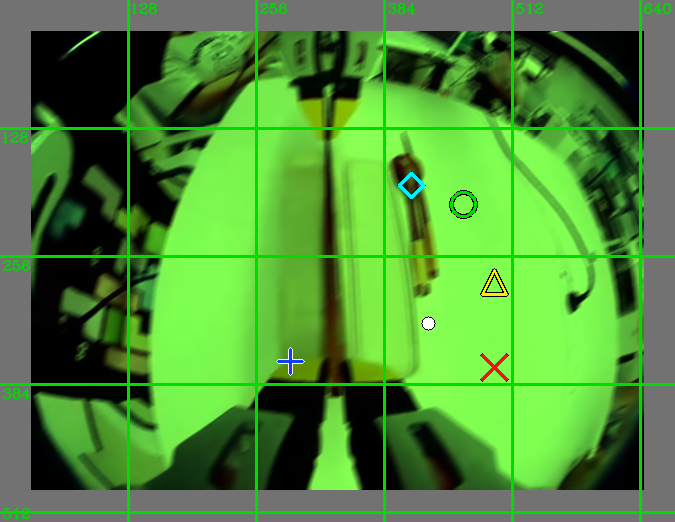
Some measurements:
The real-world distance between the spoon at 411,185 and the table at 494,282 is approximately 14.9 cm.
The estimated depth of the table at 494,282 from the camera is 19.9 cm.
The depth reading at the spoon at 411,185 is 22.7 cm.
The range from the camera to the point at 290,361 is 15.9 cm.
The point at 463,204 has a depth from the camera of 23.6 cm.
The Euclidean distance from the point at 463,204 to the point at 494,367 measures 20.1 cm.
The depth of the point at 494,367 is 16.3 cm.
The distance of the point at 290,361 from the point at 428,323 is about 12.6 cm.
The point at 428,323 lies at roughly 17.9 cm from the camera.
